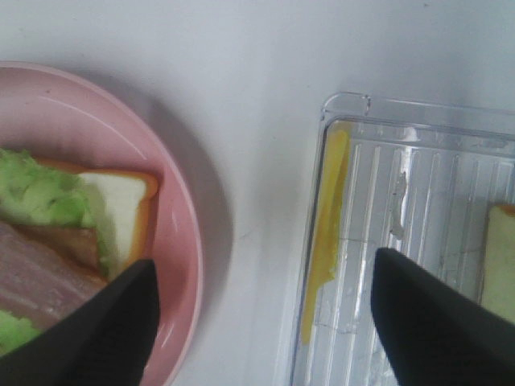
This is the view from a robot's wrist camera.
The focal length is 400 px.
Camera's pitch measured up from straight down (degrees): 5
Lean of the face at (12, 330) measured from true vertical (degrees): 86
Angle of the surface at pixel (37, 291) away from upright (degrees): 73
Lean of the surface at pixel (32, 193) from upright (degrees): 83
